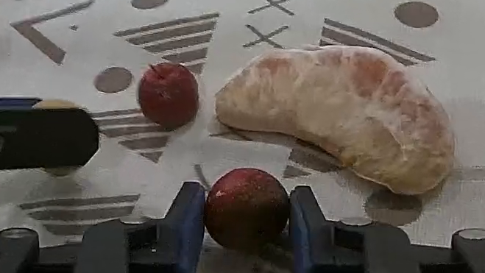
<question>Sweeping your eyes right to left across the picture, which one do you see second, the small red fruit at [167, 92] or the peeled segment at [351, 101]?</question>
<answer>the small red fruit</answer>
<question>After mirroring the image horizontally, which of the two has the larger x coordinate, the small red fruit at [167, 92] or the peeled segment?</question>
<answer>the small red fruit</answer>
